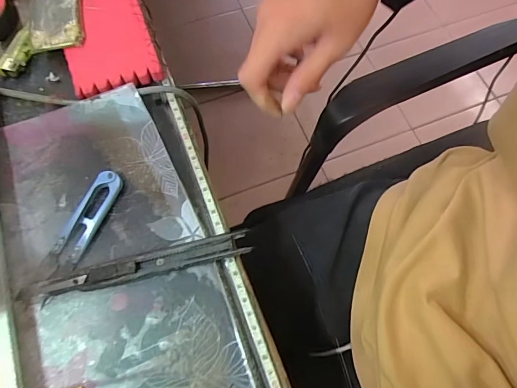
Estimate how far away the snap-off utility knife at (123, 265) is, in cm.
26.9
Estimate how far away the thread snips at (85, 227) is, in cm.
28.1
